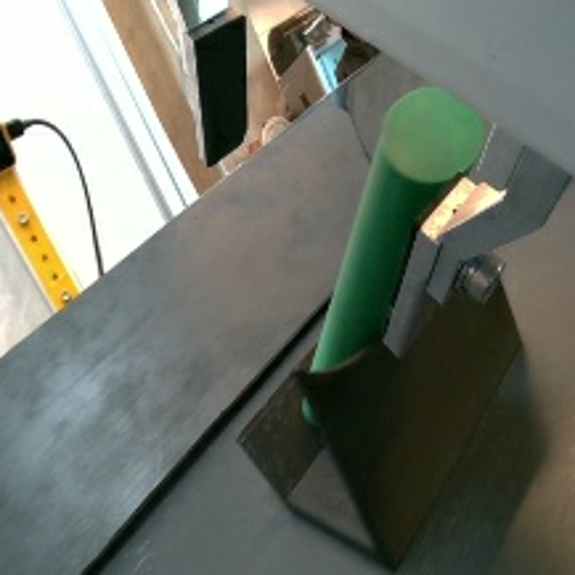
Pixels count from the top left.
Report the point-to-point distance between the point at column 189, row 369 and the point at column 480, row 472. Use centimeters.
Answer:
27.7 cm
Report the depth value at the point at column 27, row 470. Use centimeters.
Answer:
33.8 cm
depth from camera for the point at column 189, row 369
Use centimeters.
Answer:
38.9 cm
